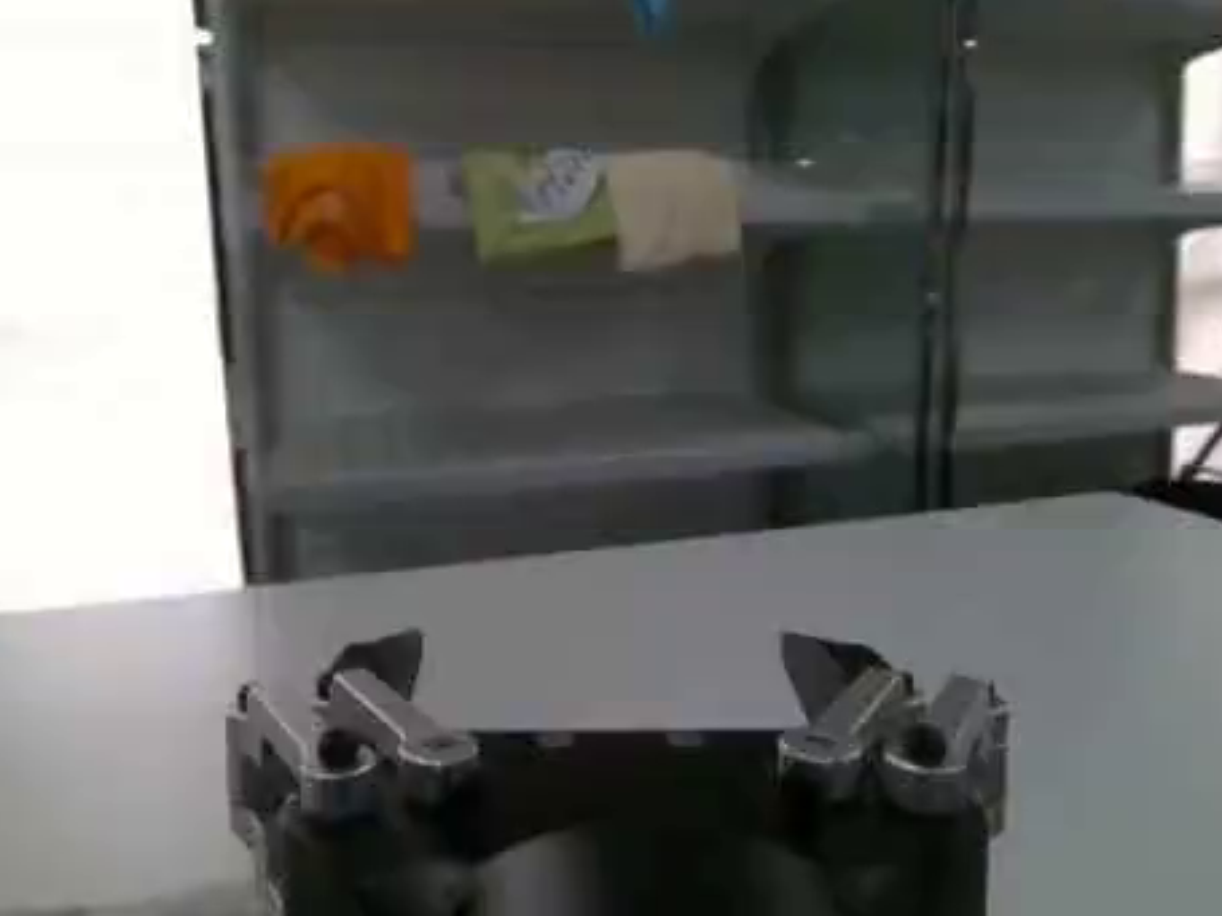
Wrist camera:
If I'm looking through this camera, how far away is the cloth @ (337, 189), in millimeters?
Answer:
1099 millimeters
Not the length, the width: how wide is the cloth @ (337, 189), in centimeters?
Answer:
18.2 centimeters
